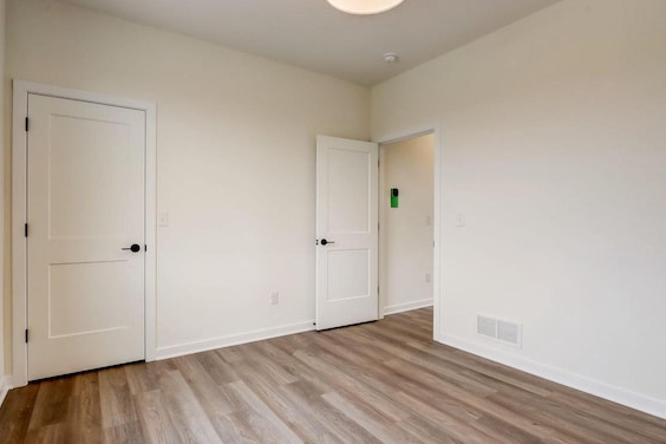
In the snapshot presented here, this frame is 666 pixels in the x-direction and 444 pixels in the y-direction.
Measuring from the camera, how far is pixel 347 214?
4.00 meters

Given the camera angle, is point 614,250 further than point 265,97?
No

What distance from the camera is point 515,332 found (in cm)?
293

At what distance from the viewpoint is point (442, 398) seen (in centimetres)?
239

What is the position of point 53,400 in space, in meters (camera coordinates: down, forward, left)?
(1.13, 2.27, 1.76)

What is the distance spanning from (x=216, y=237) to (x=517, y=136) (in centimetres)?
266

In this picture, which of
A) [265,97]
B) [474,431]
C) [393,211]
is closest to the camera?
[474,431]

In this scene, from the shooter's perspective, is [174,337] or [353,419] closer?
[353,419]

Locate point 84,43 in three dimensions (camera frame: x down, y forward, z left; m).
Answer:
(-1.34, 2.68, 1.87)

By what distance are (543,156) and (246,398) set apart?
8.90 feet

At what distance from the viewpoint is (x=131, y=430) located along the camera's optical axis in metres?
1.98

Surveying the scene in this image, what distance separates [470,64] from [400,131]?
940 mm

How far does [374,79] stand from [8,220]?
354 cm

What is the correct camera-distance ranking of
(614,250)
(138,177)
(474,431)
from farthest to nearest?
1. (138,177)
2. (614,250)
3. (474,431)

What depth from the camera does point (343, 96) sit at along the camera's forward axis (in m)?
4.14

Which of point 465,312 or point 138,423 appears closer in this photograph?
point 138,423

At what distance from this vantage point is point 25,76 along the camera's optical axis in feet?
8.15

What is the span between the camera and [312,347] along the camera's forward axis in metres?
3.31

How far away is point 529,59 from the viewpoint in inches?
112

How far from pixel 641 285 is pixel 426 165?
286cm

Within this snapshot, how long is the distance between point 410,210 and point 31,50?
3925 mm

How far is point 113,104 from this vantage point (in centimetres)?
278

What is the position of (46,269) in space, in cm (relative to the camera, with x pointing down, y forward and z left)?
(34, 256, 205)
